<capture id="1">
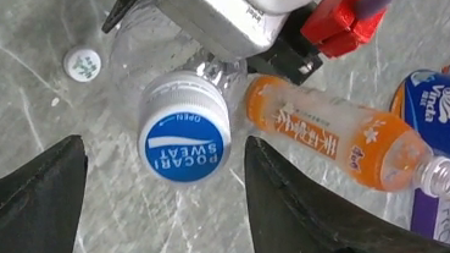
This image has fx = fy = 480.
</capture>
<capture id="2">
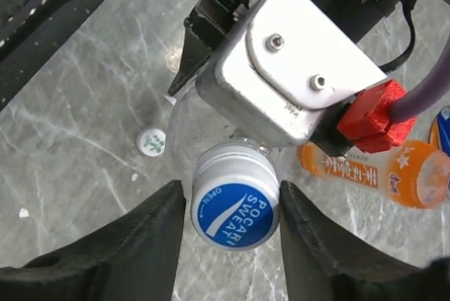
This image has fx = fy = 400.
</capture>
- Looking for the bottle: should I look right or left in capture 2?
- right
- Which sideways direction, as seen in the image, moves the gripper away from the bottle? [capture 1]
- left
